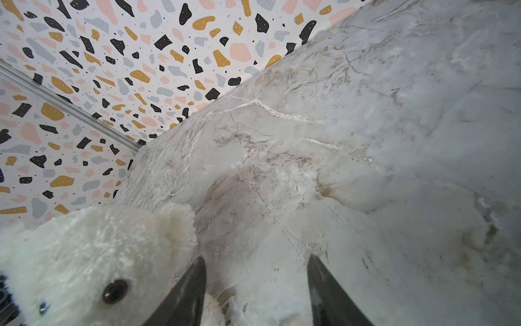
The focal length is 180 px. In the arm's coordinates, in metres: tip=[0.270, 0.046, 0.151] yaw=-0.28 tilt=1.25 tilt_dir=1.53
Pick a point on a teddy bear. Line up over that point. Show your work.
Teddy bear: pixel (89, 268)
Where the gripper would land: (333, 295)
Offset right in the image ~ -0.118 m
Offset up in the image ~ 0.008 m
Image right, in the arm's axes = (cos(yaw), sin(yaw)) = (cos(-0.28), sin(-0.28)) = (0.961, -0.276)
Image up, in the arm's axes = (-sin(yaw), cos(yaw)) = (0.276, 0.961)
Move = offset right * image right + offset up * image up = -0.118 * (0.961, -0.276) + 0.008 * (0.276, 0.961) = (-0.111, 0.040) m
New position = tip + move = (0.270, 0.046) + (-0.111, 0.040) = (0.159, 0.086) m
Length of the move = sqrt((-0.111)**2 + 0.040**2) = 0.118 m
Lined up already (within 0.02 m)? 0.118 >= 0.02, so no
